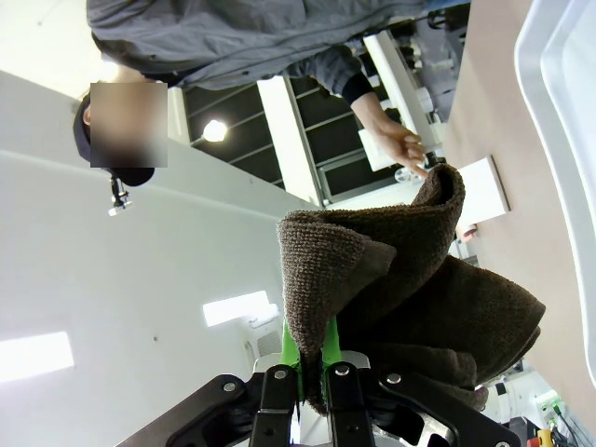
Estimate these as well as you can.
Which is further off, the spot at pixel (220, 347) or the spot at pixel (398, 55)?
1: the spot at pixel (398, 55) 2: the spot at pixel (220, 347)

2

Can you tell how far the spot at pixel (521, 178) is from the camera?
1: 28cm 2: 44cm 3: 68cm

2

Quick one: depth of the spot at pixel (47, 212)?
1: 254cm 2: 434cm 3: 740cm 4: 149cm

4

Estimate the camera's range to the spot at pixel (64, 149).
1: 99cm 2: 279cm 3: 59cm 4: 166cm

4

